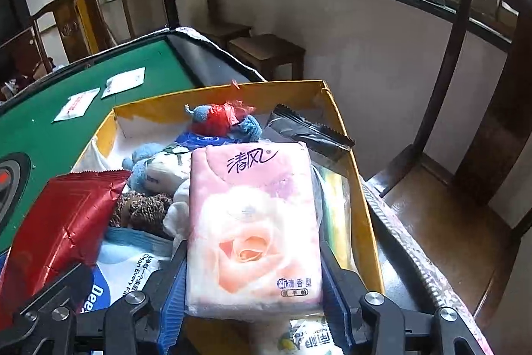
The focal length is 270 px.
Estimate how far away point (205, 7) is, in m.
1.687
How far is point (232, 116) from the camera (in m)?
0.220
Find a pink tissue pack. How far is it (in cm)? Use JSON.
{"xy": [254, 244], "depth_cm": 9.9}
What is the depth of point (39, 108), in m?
0.408
